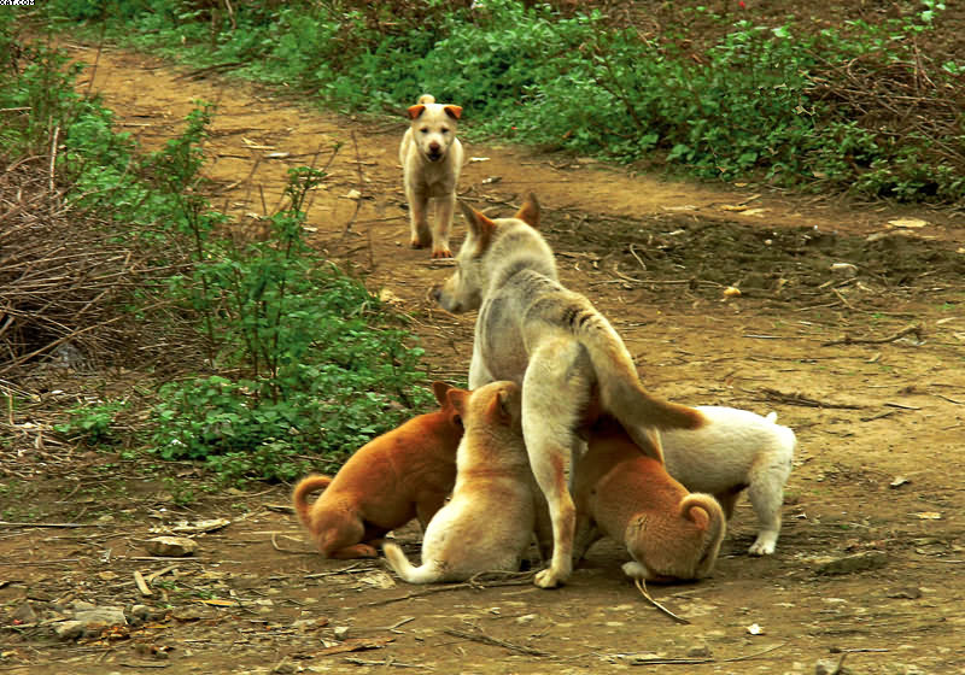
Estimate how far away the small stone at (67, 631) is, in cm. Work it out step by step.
Edges: (53, 629), (86, 627)
Actual size ~ 12.0 cm
Size in pixels = sqrt((86 - 53)**2 + (629 - 627)**2) = 33 px
Focal length ~ 2580 px
Depth = focal length * actual size / size in pixels = 2580 * 12.0 / 33 = 938.2 cm
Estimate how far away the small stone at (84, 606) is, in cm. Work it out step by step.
Edges: (70, 606), (95, 606)
Actual size ~ 9.7 cm
Size in pixels = 95 - 70 = 25 px
Depth = focal length * actual size / size in pixels = 2580 * 9.7 / 25 = 1001.0 cm
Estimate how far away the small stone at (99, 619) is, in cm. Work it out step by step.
Edges: (73, 618), (125, 615)
Actual size ~ 19.8 cm
Size in pixels = sqrt((125 - 73)**2 + (618 - 615)**2) = 52 px
Depth = focal length * actual size / size in pixels = 2580 * 19.8 / 52 = 982.4 cm
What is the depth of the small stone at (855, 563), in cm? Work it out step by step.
Edges: (814, 570), (888, 558)
Actual size ~ 31.0 cm
Size in pixels = sqrt((888 - 814)**2 + (570 - 558)**2) = 75 px
Depth = focal length * actual size / size in pixels = 2580 * 31.0 / 75 = 1066.4 cm
